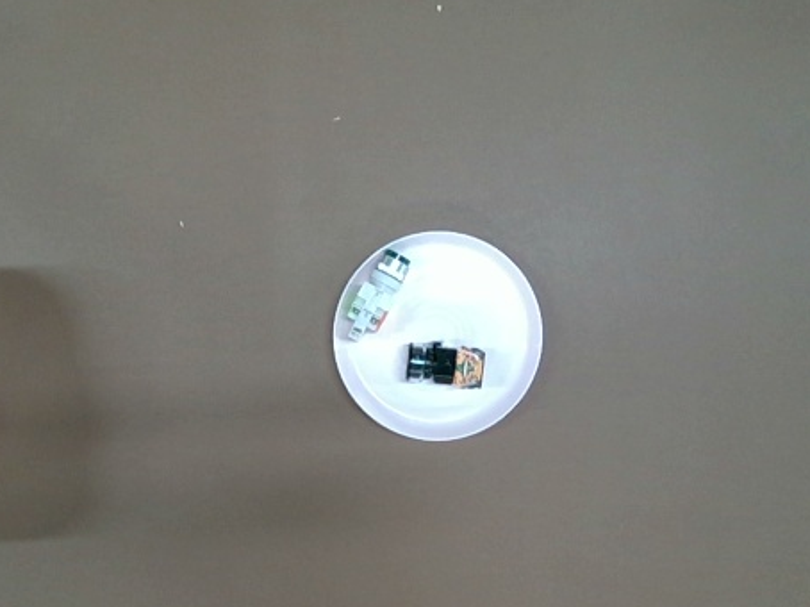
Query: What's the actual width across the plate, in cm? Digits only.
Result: 18.5
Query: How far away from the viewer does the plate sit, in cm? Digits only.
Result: 61.9
